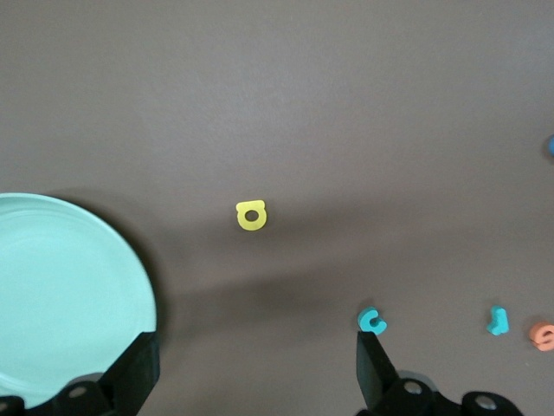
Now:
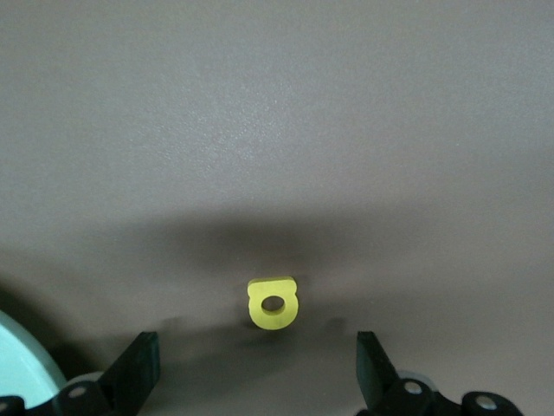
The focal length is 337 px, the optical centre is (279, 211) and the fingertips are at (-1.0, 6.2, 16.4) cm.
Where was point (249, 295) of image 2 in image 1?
[237, 210]
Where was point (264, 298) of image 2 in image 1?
[246, 211]
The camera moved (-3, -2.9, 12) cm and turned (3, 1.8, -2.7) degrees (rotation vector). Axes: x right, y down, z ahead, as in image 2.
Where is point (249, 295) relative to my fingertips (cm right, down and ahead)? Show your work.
Match in image 1: (237, 210)
Lens distortion: small
With the camera's turn undone = (237, 210) rotated by (-3, -1.8, 2.7) degrees = (226, 225)
Shift in y = 225 - 295 = -70 px
Pixels from centre = 225 - 211 = 14 px
Depth = (focal length * move down - pixels from centre * move ahead) / shift = (337 * (-2.9) - 14 * 12) / (-70) = (-977.3 - 168) / (-70) = -1145.3 / (-70) = 16.4 cm
Right of the camera = (x - centre x) * depth / focal length = (249 - 279) * 16.4 / 337 = -1.5 cm
Down from the camera = (y - centre y) * depth / focal length = (295 - 211) * 16.4 / 337 = 4.1 cm
Offset = (right, down, depth) - fingertips = (-1.5, 4.1, 16.4) - (-1.0, 6.2, 16.4) = (-0.5, -2.1, 0.0) cm
Would the fingertips close on that exact spot? no
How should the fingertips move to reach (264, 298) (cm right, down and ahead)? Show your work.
Match in image 1: (246, 211)
Lens distortion: small
With the camera's turn undone = (246, 211) rotated by (-3, -1.8, 2.7) degrees = (235, 227)
Shift in y = 227 - 298 = -71 px
Pixels from centre = 227 - 211 = 16 px
Depth = (focal length * move down - pixels from centre * move ahead) / shift = (337 * (-2.9) - 16 * 12) / (-71) = (-977.3 - 192) / (-71) = -1169.3 / (-71) = 16.5 cm
Right of the camera = (x - centre x) * depth / focal length = (264 - 279) * 16.5 / 337 = -0.7 cm
Down from the camera = (y - centre y) * depth / focal length = (298 - 211) * 16.5 / 337 = 4.3 cm
Offset = (right, down, depth) - fingertips = (-0.7, 4.3, 16.5) - (-1.0, 6.2, 16.4) = (0.3, -1.9, 0.1) cm
Would the fingertips close on that exact spot? no
